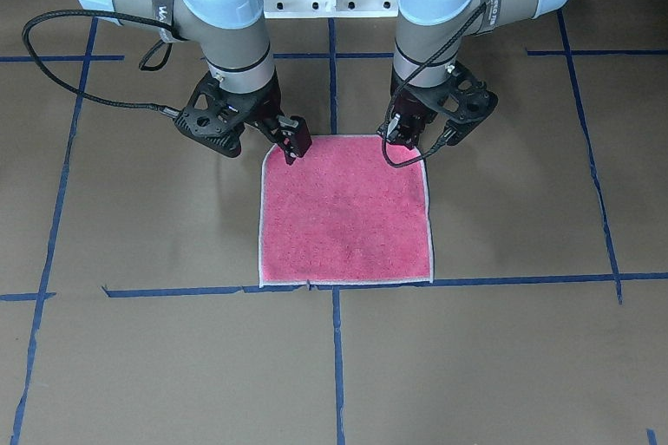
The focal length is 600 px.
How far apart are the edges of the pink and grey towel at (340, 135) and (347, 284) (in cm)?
23.5
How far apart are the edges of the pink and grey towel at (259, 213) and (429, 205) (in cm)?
24.9
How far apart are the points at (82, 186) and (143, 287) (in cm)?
19.1
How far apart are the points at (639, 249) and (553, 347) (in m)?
0.206
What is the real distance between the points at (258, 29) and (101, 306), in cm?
44.0
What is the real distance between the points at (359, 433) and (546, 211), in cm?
41.4
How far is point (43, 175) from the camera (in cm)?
88.4
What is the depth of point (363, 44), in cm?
101.0
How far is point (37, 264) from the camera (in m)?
0.828
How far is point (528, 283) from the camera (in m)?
0.848
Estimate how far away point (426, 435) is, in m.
0.756
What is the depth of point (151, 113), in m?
0.930
